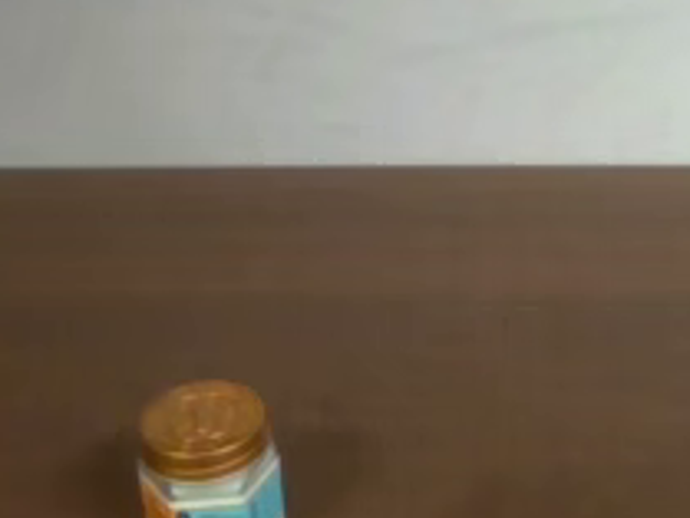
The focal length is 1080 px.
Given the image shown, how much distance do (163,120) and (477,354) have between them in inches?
10.56

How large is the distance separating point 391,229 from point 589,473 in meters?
0.21

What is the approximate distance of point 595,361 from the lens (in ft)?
1.46

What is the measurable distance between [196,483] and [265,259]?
222mm

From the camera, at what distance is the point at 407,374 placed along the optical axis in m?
0.44

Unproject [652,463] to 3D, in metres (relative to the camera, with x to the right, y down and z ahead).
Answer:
(0.113, 0.075, 0.384)

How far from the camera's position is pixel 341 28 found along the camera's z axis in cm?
60.0

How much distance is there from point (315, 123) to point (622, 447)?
0.30 metres

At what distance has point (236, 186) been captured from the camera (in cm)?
61.9

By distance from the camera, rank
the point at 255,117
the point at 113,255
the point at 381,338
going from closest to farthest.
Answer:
the point at 381,338, the point at 113,255, the point at 255,117

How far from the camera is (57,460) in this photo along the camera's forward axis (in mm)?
404

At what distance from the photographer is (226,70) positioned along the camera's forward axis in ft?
2.02

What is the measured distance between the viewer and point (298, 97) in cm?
62.0

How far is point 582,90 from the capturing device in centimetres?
60.5

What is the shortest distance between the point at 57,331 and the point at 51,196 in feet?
0.49

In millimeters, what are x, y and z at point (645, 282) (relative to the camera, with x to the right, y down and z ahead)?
(144, 11, 504)

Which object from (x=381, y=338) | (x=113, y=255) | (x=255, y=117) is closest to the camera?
(x=381, y=338)

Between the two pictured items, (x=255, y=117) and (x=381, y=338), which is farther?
(x=255, y=117)

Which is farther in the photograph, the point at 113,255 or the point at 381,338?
the point at 113,255

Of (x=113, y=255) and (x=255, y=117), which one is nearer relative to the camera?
(x=113, y=255)

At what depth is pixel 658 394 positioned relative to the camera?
42.1cm

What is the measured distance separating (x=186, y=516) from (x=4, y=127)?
0.38m

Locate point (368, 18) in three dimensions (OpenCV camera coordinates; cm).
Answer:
(1.4, -13.2, 59.6)
